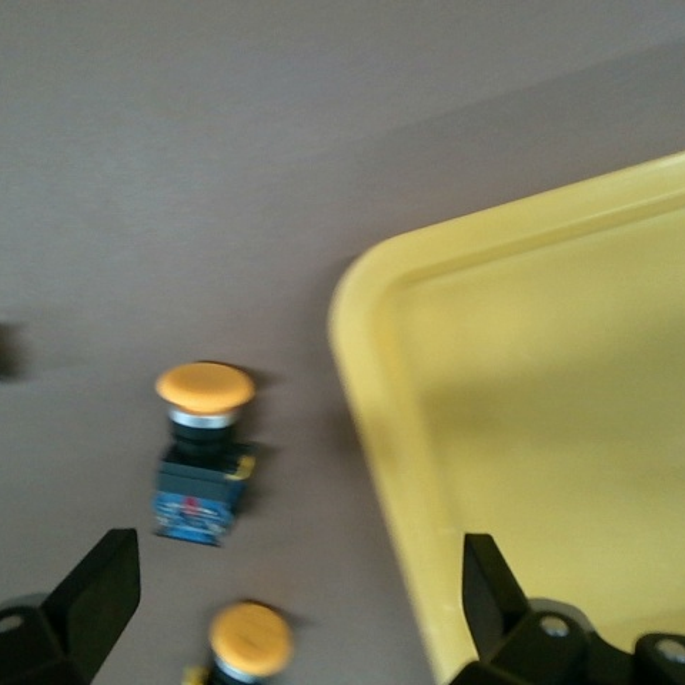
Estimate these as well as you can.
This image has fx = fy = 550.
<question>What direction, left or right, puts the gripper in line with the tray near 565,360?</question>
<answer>The answer is right.</answer>
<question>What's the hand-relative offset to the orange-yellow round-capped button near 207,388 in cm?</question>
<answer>The move is 4.7 centimetres left, 3.2 centimetres up and 8.1 centimetres forward.</answer>
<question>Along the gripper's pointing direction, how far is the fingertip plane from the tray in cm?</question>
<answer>8.9 centimetres from the fingertips.</answer>
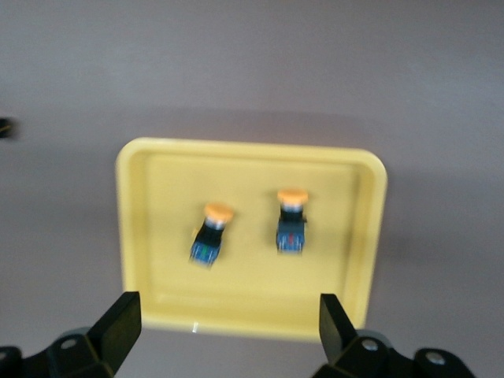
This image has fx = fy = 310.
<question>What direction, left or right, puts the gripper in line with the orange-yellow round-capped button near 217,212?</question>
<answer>The answer is left.</answer>
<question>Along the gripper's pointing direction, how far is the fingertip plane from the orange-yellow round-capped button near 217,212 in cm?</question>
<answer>24.7 centimetres from the fingertips.</answer>
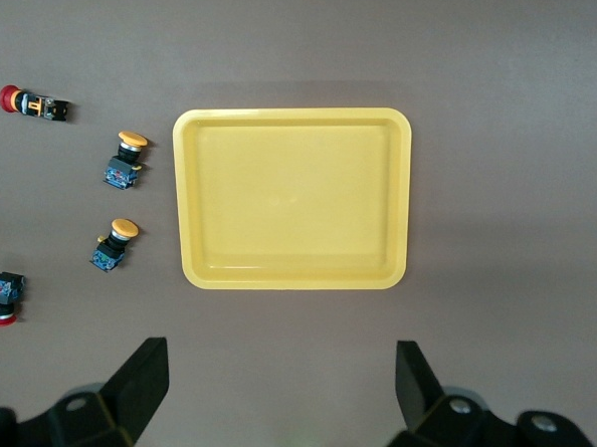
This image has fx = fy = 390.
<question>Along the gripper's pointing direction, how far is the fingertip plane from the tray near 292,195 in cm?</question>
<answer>43.4 centimetres from the fingertips.</answer>
